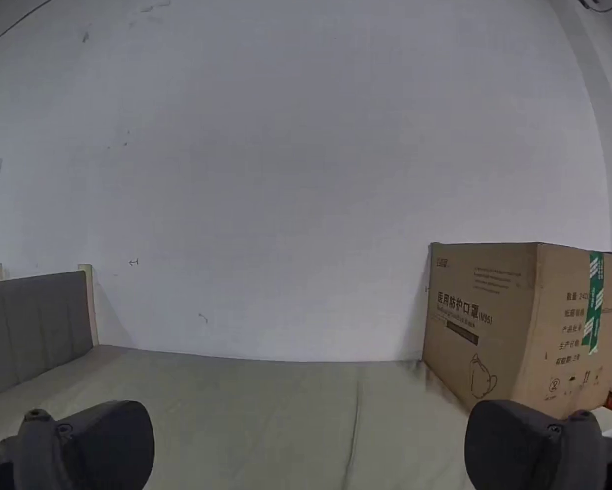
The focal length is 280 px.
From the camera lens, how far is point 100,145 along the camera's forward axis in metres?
1.086

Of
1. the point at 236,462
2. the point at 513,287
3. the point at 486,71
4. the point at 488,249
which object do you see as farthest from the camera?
the point at 486,71

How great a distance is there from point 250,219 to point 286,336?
48.7 centimetres

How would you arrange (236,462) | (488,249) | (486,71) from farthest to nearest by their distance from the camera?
(486,71) → (488,249) → (236,462)

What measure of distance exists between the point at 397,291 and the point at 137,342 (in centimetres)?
115.9

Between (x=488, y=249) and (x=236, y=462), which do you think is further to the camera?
(x=488, y=249)

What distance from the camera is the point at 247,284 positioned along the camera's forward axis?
108.2 centimetres

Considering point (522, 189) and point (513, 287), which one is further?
point (522, 189)

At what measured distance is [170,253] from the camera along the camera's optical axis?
1083 millimetres

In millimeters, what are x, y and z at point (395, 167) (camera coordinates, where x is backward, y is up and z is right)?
(-1087, 322, 362)

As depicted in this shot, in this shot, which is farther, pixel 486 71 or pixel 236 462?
pixel 486 71

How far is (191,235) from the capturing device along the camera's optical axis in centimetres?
108.5

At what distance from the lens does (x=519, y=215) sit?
3.545 ft

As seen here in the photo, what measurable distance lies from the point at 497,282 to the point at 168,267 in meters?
1.175

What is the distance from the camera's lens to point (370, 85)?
1083 mm

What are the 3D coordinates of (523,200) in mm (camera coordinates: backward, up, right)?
(-1080, 237, 1034)

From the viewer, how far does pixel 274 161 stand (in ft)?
3.568

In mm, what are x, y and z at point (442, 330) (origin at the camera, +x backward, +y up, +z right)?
(-919, -305, 504)

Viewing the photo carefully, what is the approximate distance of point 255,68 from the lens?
3.560ft

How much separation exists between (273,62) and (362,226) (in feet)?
2.703

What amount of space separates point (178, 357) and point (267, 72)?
126.8 centimetres

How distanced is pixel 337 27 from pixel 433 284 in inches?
48.78

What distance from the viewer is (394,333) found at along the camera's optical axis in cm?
108.2
